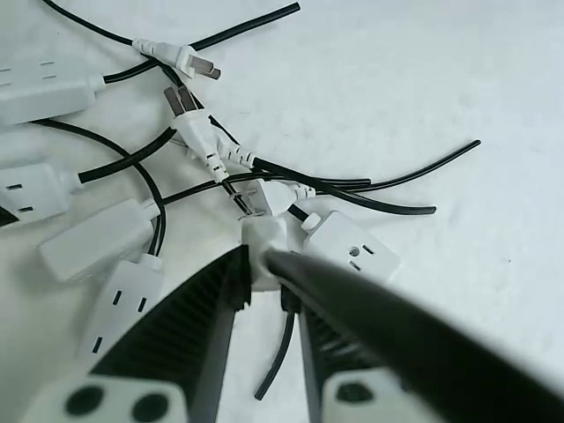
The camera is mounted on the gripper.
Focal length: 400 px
Estimate how far from the lens the white outlet socket at (350,251) is. Give it in cm.
Answer:
21.6cm
What's the distance between the white two-prong plug at (274,197) and the point at (273,359), in cm?
Answer:
8.7cm
How much more remote from the camera is the white two-prong plug at (274,197) than the point at (129,355), in cm?
Answer:
14.0cm
does the point at (166,45) sit closer to the lens than the point at (120,232) does
Answer:
no
Between the point at (263,169) and the point at (117,307), which is at greater depth?
Answer:
the point at (263,169)
Okay, the point at (107,46) versus the point at (273,359): which one's closer to the camera?
Answer:
the point at (273,359)
